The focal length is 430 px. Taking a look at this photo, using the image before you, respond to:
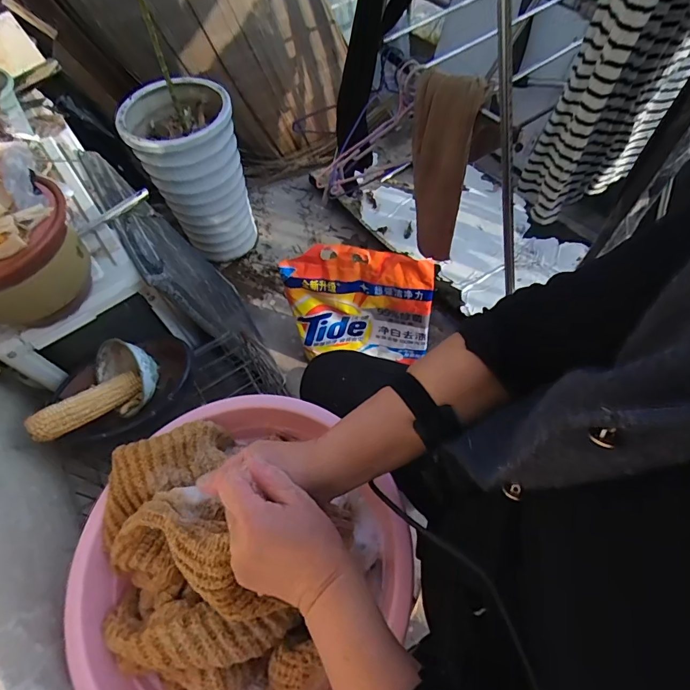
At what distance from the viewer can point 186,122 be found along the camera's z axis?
3.522ft

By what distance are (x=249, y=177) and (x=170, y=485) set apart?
129.4 centimetres

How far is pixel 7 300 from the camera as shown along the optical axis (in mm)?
544

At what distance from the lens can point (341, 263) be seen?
878 millimetres

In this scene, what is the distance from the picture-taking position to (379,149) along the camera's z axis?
1.49 m

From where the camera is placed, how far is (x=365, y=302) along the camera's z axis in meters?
0.94

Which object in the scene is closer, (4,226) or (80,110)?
(4,226)

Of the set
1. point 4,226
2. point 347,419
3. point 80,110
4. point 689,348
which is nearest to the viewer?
point 689,348

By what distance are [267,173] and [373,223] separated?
1.554 feet

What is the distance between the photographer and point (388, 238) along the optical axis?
4.276 ft

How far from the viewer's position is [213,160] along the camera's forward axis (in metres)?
1.06

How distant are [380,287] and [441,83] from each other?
38.3 cm

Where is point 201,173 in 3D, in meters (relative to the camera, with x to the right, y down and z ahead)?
(-0.367, -0.440, 1.064)

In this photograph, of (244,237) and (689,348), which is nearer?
(689,348)

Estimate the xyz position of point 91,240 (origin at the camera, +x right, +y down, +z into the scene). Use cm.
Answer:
(-41.3, -17.1, 68.4)

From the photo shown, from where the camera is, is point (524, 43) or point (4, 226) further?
point (524, 43)

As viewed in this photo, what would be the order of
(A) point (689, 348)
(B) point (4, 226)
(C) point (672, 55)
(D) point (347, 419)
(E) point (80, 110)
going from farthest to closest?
(E) point (80, 110)
(C) point (672, 55)
(B) point (4, 226)
(D) point (347, 419)
(A) point (689, 348)

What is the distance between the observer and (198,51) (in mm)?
1156

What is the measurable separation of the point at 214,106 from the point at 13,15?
16.47 inches

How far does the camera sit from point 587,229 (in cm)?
130.1

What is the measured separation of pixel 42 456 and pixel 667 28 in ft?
3.38

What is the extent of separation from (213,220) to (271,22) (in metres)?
0.60

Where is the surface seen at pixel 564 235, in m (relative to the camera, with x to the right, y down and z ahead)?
(0.676, -0.340, 1.302)
